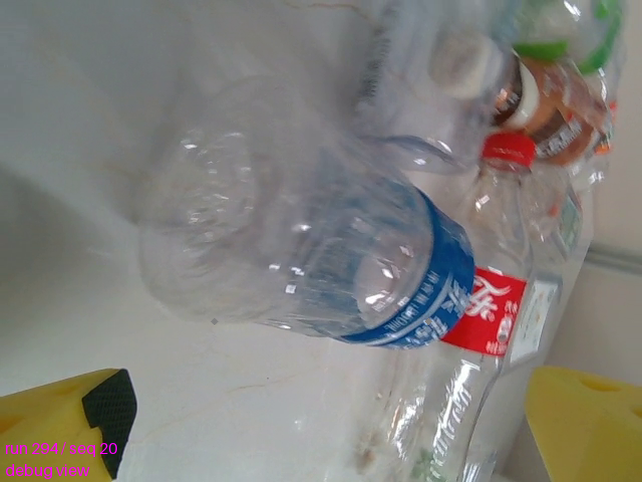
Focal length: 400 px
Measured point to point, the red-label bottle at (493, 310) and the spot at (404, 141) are 4.4 inches apart.
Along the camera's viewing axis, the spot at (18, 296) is 4.0 inches out.
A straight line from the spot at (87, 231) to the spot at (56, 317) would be 1.0 inches long.
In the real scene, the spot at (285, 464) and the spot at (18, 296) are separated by 6.1 inches, point to point.
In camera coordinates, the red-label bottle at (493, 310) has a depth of 8.4 inches.
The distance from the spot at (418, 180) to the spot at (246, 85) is 5.0 inches.
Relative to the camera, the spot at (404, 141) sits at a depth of 6.1 inches.
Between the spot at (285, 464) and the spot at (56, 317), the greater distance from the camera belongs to the spot at (285, 464).
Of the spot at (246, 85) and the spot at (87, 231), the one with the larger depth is the spot at (246, 85).
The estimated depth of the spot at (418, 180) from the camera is 9.0 inches.
